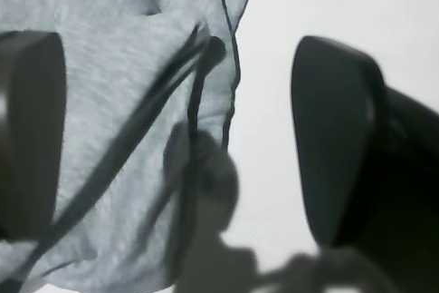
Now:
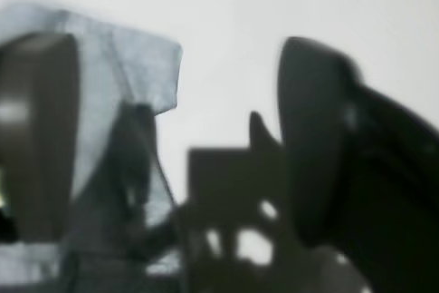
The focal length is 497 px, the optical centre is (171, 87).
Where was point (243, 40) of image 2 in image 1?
out of view
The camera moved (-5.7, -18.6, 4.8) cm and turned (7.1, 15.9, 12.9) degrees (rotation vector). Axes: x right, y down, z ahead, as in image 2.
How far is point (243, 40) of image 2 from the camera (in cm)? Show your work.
Same point in image 1: out of view, so can't triangulate
Estimated depth ≈ 27.3 cm
